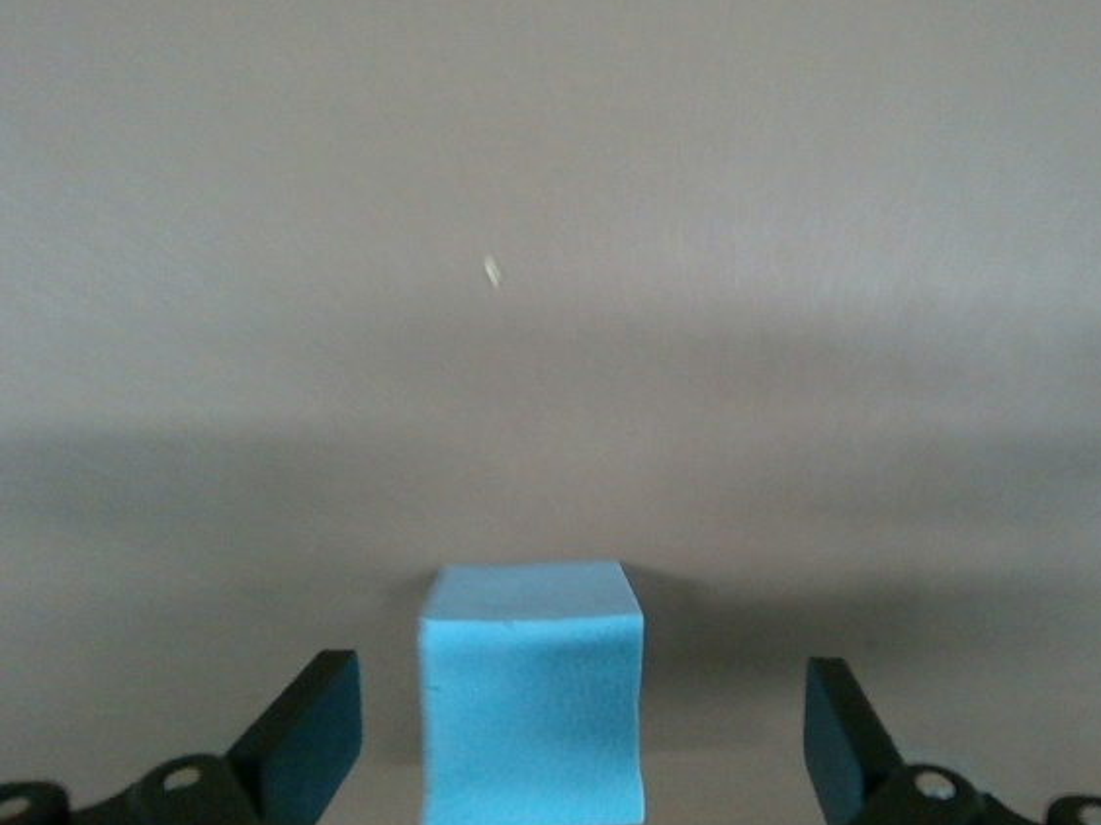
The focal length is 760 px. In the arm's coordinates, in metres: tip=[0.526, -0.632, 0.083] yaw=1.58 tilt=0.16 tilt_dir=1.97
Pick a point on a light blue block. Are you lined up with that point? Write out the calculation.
Light blue block: pixel (528, 650)
Going straight down, the gripper lands at: (574, 657)
Offset right in the image ≈ -0.012 m
Offset up in the image ≈ 0.002 m
Image right, in the arm's axes = (cos(yaw), sin(yaw)) = (cos(1.58), sin(1.58)) = (-0.009, 1.000)
Image up, in the arm's axes = (-sin(yaw), cos(yaw)) = (-1.000, -0.009)
Move = offset right · image right + offset up · image up = -0.012 · (-0.009, 1.000) + 0.002 · (-1.000, -0.009) = (-0.002, -0.012) m
Target = tip + move = (0.526, -0.632) + (-0.002, -0.012) = (0.524, -0.644) m
Length of the move = √((-0.002)² + (-0.012)²) = 0.012 m
Lined up (within 0.02 m)? 0.012 < 0.02, so yes
